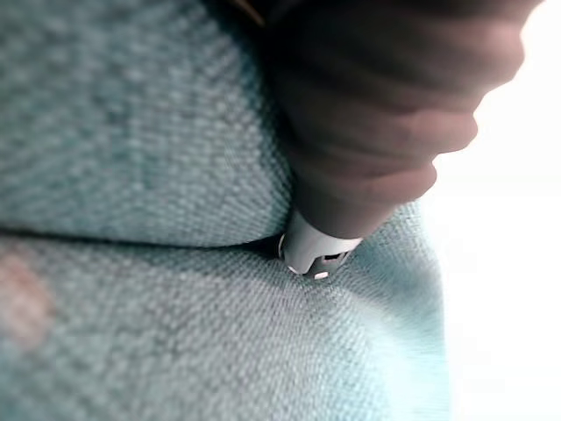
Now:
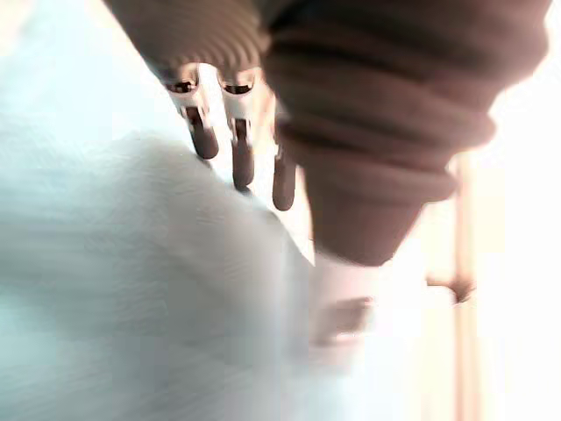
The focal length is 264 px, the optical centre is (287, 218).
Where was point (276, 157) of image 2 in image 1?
moved
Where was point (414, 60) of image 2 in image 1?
on the gripper
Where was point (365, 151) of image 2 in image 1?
on the gripper
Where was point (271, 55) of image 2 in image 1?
on the gripper
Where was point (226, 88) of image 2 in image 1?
moved
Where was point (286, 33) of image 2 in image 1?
on the gripper
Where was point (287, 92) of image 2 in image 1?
on the gripper
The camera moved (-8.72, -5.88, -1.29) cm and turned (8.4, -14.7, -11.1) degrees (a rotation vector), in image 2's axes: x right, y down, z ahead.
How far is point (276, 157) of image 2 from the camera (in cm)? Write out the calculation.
Same point in image 1: it moved, so can't triangulate
Depth by eye ≈ 12.4 cm
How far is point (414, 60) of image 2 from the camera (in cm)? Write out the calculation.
Same point in image 1: it moves with the camera, so can't triangulate
Depth by eye ≈ 4.5 cm
